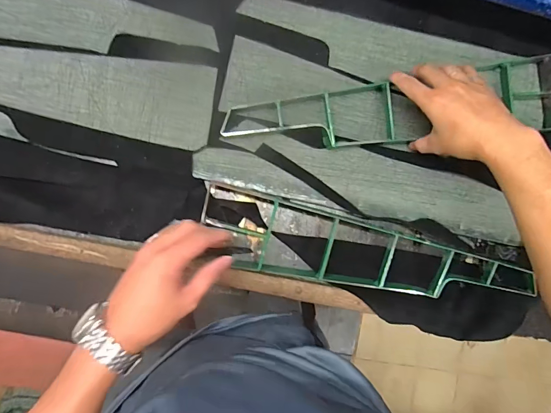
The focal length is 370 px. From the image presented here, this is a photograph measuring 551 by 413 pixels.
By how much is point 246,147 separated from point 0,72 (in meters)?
0.330

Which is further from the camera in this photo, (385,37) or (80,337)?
(385,37)

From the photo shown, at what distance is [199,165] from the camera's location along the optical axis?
0.510m

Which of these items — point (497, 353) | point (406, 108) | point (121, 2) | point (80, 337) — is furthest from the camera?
point (497, 353)

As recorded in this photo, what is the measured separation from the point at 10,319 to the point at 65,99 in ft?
4.073

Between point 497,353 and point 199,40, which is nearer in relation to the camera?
point 199,40

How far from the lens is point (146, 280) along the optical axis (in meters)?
0.350

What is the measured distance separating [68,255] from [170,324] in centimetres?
21.7

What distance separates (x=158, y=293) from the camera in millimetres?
354

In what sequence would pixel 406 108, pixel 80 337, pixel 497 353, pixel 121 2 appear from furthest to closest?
pixel 497 353 → pixel 406 108 → pixel 121 2 → pixel 80 337

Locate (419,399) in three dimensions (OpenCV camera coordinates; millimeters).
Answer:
(658, 883, 1689)

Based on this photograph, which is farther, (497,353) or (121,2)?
(497,353)

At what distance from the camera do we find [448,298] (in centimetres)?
55.8

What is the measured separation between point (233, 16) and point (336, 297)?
42.3 centimetres

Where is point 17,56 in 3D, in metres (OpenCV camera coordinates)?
(-0.335, -0.196, 0.481)

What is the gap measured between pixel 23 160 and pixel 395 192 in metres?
0.514

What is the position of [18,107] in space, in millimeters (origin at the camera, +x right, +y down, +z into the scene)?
(-335, -129, 482)

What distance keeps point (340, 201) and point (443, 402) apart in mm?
1590

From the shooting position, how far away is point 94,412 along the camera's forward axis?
332 millimetres

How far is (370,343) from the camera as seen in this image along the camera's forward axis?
1.701 meters

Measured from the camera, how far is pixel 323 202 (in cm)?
53.3

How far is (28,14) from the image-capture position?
1.583 ft

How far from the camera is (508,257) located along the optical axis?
0.564m
